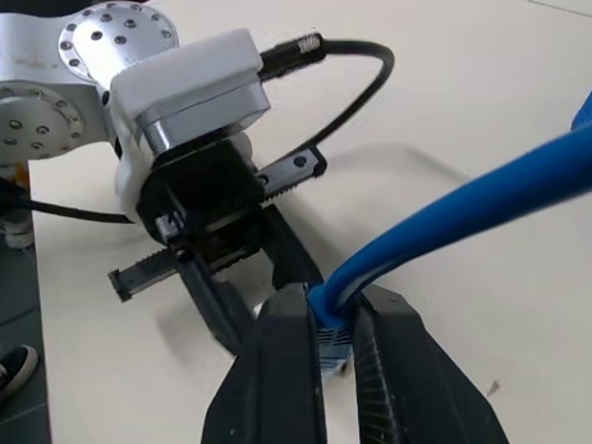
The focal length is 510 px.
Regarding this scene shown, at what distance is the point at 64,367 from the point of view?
24.0 centimetres

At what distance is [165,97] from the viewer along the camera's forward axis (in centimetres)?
15.5

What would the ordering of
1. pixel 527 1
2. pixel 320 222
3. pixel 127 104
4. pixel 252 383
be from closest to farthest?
1. pixel 252 383
2. pixel 127 104
3. pixel 320 222
4. pixel 527 1

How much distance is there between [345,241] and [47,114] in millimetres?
151

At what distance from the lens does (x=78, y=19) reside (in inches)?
9.08

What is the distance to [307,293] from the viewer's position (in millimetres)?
92

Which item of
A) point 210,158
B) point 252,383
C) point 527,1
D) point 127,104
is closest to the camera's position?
point 252,383

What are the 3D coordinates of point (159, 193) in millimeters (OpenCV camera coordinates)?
(-53, -11, 196)

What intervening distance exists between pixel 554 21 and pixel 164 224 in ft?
1.007

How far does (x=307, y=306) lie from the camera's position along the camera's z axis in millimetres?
84

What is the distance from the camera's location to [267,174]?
0.217 meters

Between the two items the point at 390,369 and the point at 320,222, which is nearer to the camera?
the point at 390,369

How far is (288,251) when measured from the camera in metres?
0.207

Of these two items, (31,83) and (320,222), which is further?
(320,222)

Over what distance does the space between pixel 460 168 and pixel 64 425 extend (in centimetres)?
23.3

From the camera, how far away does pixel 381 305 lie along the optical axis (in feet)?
0.272

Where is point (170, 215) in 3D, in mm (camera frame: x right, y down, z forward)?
(-49, -2, 196)

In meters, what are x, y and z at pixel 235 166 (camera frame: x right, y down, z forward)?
(-0.023, -0.021, 0.197)

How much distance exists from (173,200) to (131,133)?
33 mm

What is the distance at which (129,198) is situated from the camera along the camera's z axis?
0.208 meters

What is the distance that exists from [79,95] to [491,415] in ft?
0.700

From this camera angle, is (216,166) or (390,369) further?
(216,166)

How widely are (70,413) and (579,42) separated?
36.1cm
